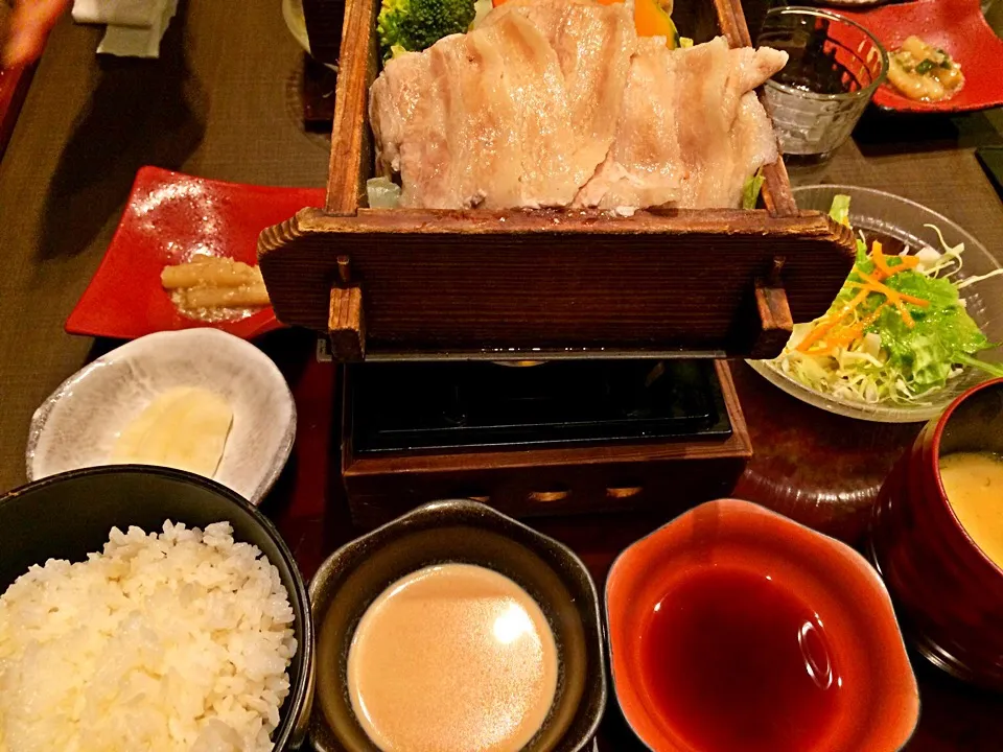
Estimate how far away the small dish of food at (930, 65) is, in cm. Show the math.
Endpoints: (887, 78), (964, 78)
Physical size ≈ 4.4 cm
Size in the image = 964 − 887 = 77 px
Focal length ≈ 860 px
Distance = focal length × physical size ÷ size in the image = 860 × 4.4 ÷ 77 = 49.1 cm
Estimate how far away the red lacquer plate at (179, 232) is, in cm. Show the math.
Endpoints: (66, 330), (324, 190)
Physical size ≈ 14.1 cm
Size in the image = √((324 − 66)² + (330 − 190)²) = 294 px
Distance = focal length × physical size ÷ size in the image = 860 × 14.1 ÷ 294 = 41.2 cm
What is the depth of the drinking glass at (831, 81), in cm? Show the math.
Endpoints: (820, 8), (820, 157)
Physical size ≈ 7.5 cm
Size in the image = 157 − 8 = 149 px
Distance = focal length × physical size ÷ size in the image = 860 × 7.5 ÷ 149 = 43.3 cm
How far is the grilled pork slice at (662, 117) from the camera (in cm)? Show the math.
Endpoints: (575, 205), (784, 54)
Physical size ≈ 8.2 cm
Size in the image = √((784 − 575)² + (205 − 54)²) = 258 px
Distance = focal length × physical size ÷ size in the image = 860 × 8.2 ÷ 258 = 27.3 cm
